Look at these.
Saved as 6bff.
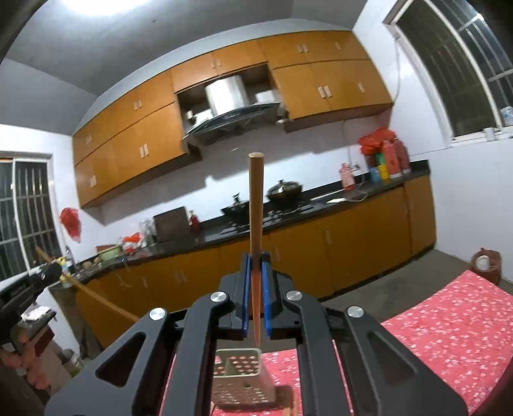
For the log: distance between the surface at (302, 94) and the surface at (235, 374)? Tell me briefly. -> About 5.9 feet.
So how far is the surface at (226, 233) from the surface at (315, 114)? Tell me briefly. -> 4.0 feet
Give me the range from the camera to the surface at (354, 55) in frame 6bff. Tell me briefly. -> Maybe 4.5 feet.
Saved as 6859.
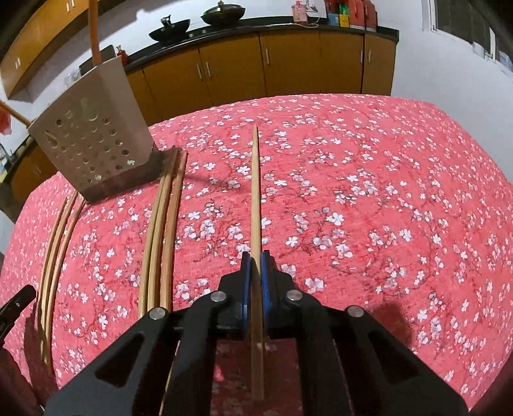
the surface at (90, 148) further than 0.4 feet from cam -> Yes
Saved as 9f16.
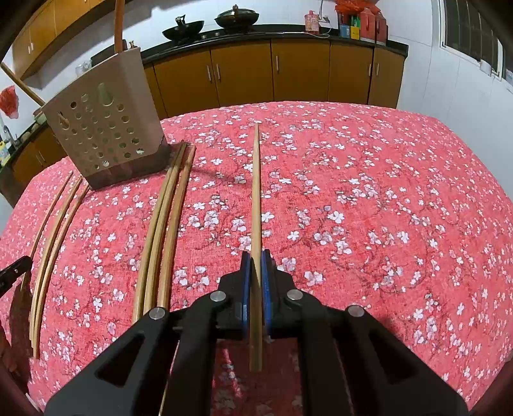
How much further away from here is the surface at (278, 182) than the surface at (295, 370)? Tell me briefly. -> I'd say 0.3 feet.
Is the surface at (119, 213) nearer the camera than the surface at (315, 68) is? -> Yes
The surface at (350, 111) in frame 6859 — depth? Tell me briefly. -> About 0.8 feet.
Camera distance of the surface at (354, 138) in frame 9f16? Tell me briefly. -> It's 0.7 feet away.
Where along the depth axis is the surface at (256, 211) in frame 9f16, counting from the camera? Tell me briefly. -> About 0.5 feet.
